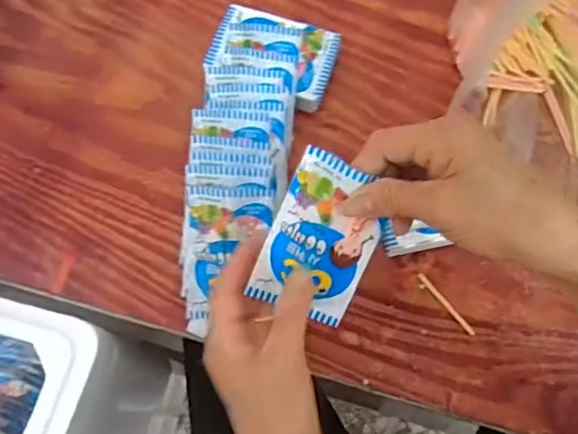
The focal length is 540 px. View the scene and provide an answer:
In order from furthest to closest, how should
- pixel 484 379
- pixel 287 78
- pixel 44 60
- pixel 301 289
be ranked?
pixel 44 60 > pixel 287 78 > pixel 484 379 > pixel 301 289

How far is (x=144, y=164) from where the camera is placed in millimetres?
475

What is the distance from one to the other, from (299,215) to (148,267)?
172mm

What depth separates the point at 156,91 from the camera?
502mm

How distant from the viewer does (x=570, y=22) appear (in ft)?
1.638

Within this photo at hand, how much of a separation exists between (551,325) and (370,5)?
33.6 cm

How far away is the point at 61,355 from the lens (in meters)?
0.406

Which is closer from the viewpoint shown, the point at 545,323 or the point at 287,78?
the point at 545,323

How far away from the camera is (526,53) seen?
1.605ft

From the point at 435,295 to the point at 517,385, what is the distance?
91 mm

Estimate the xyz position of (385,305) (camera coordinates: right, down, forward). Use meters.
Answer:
(0.078, 0.071, 0.428)

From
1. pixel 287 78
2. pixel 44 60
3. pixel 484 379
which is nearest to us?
pixel 484 379

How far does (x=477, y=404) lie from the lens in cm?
39.6

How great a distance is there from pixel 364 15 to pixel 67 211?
1.059 ft

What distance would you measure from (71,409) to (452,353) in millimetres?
287

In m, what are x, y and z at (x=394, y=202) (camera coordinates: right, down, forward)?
(0.059, -0.008, 0.301)

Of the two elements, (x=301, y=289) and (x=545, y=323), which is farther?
(x=545, y=323)

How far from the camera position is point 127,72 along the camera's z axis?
0.507 meters

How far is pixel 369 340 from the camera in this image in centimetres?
41.9

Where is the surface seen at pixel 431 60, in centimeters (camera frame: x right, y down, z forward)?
(13.1, -14.3, 49.8)

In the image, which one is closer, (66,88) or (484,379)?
(484,379)

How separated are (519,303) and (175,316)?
0.899 feet

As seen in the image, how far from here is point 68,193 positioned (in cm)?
47.1
